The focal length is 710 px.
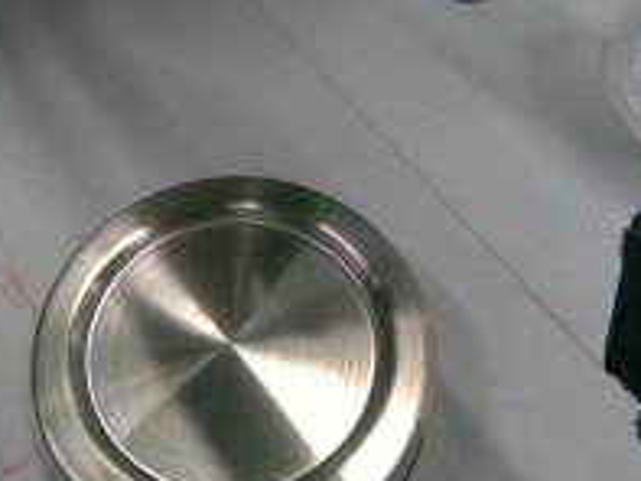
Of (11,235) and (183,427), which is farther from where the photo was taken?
(11,235)

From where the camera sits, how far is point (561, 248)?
161mm

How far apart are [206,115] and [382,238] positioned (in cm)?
6.7

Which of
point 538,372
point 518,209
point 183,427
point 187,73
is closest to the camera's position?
point 183,427

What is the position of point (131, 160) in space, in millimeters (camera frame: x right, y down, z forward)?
(-47, -20, 172)

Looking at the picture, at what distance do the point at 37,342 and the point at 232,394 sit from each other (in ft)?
0.124

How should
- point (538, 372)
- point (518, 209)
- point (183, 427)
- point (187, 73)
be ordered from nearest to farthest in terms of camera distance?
point (183, 427) → point (538, 372) → point (518, 209) → point (187, 73)

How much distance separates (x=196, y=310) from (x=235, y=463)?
0.029 metres

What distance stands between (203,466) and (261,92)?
102 millimetres

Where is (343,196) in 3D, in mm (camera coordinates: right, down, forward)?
(5, -10, 167)

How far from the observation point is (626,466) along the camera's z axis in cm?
13.7

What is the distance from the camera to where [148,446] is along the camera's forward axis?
0.385ft

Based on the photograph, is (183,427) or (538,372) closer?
(183,427)

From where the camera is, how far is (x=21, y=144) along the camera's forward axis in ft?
0.569

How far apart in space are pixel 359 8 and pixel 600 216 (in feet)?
0.287

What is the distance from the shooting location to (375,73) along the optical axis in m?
0.189

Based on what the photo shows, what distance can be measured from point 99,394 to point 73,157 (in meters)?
0.073

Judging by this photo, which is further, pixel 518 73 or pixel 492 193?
pixel 518 73

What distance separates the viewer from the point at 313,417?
0.121 meters

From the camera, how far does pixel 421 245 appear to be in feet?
0.527

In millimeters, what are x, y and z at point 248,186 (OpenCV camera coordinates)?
(-15, -11, 143)

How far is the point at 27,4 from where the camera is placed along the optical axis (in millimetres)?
203

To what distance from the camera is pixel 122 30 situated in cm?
19.7
